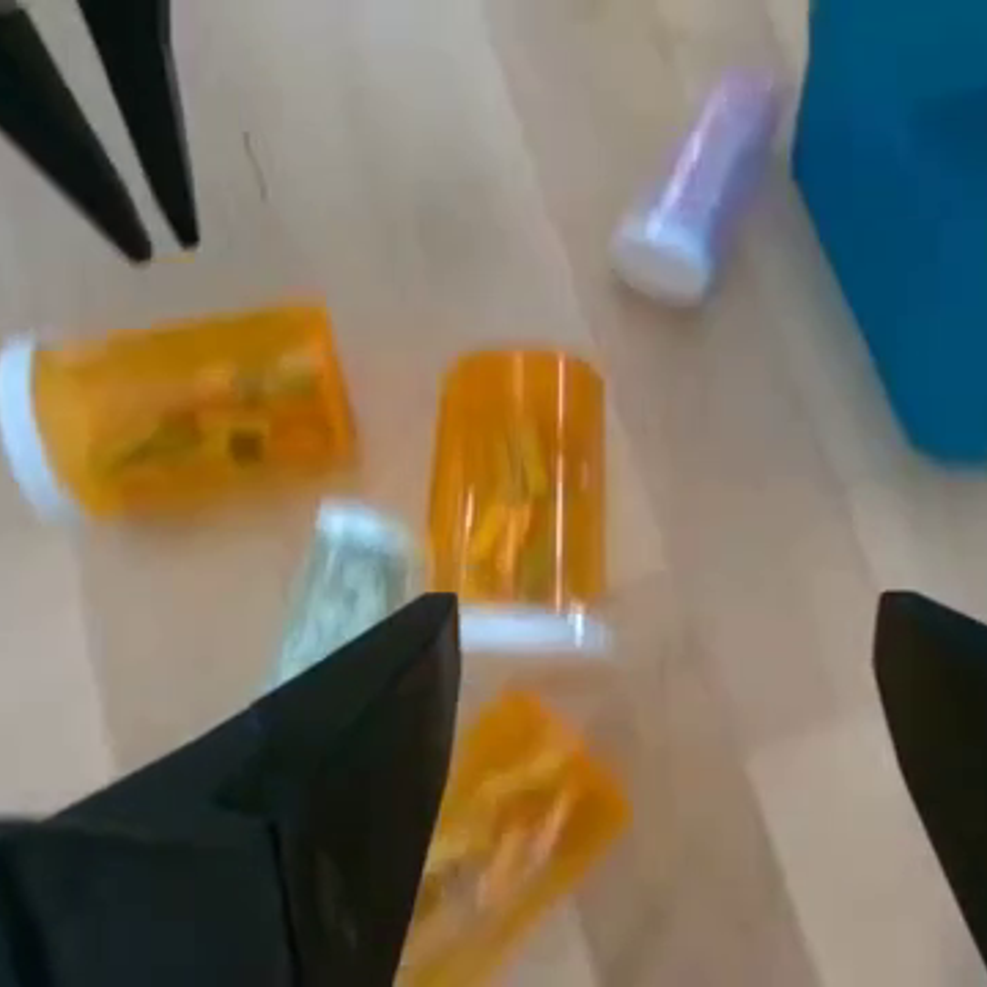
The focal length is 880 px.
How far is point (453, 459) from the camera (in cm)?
19.9
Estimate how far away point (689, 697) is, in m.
0.214
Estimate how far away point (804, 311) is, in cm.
24.2
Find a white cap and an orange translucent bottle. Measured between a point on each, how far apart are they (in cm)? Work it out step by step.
White cap: at (664, 264), depth ≈ 22.8 cm
Orange translucent bottle: at (179, 412), depth ≈ 19.4 cm
Difference in the image plane ≈ 11.8 cm
Depth difference = 22.8 - 19.4 = 3.4 cm
Distance = sqrt(difference in the image plane^2 + depth difference^2) = sqrt(11.8^2 + 3.4^2) = 12.3 cm
